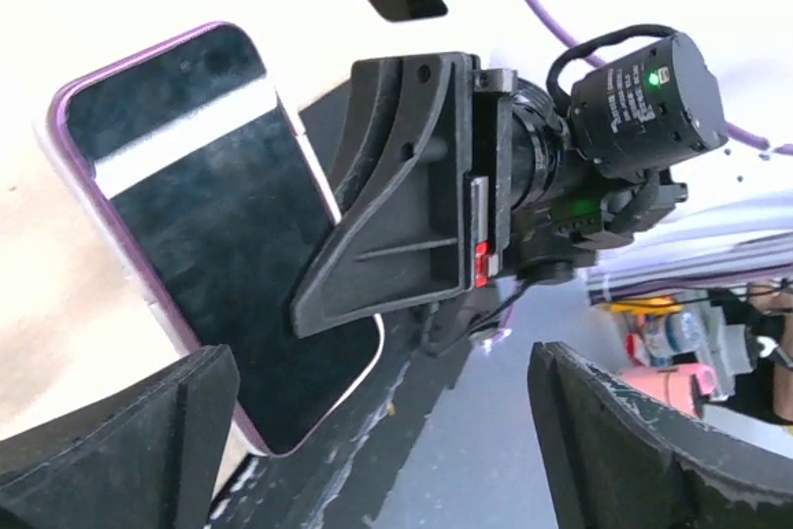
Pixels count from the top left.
What's the along-axis gap between the gripper tips and the phone?
A. 2.1 inches B. 3.2 inches
A. 2.1 inches

Side offset from my fingertips to the phone?
A. left by 2.2 inches B. right by 2.2 inches
A. left by 2.2 inches

